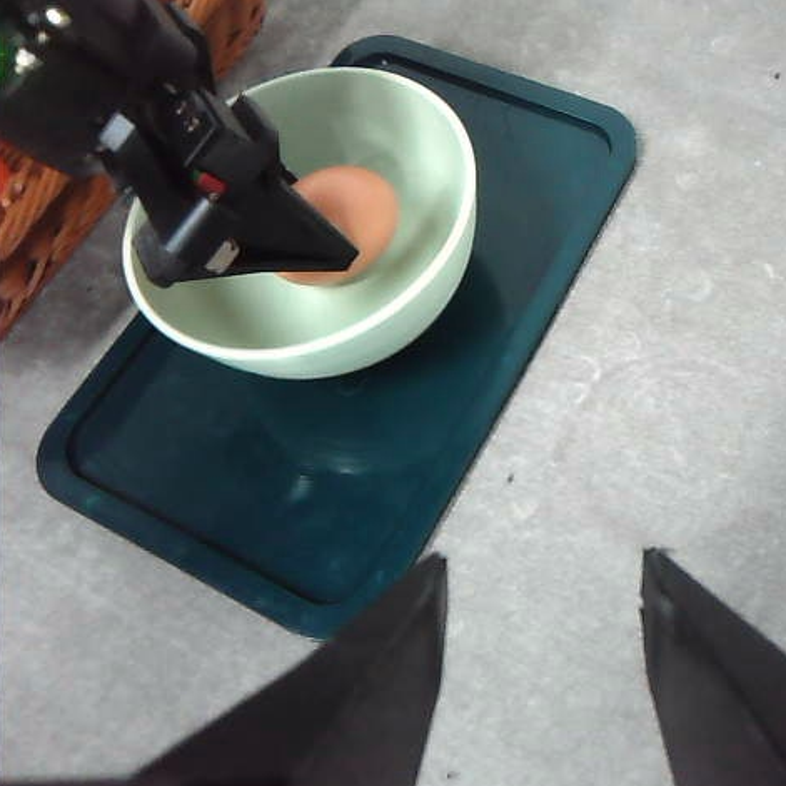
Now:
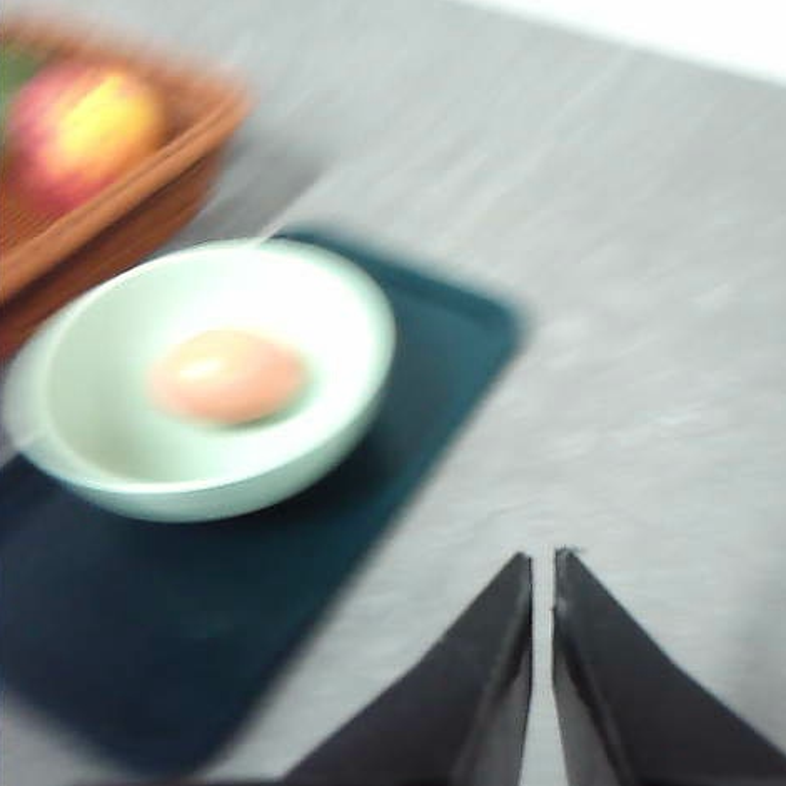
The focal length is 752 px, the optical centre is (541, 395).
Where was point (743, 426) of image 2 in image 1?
out of view
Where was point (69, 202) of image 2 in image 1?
hidden
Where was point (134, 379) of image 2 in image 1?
hidden
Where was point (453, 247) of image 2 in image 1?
[548, 52]
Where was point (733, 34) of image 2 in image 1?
out of view
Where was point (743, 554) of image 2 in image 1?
out of view
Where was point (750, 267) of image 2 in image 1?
out of view
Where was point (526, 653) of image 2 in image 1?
on the gripper
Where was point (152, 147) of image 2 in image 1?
out of view
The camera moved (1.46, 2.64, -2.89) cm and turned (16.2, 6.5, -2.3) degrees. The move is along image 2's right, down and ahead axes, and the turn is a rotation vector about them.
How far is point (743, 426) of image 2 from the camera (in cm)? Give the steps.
Match in image 1: out of view, so can't triangulate
Depth ≈ 37.6 cm
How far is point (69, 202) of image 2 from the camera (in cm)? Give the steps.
Match in image 1: hidden, so can't triangulate
Depth ≈ 39.1 cm
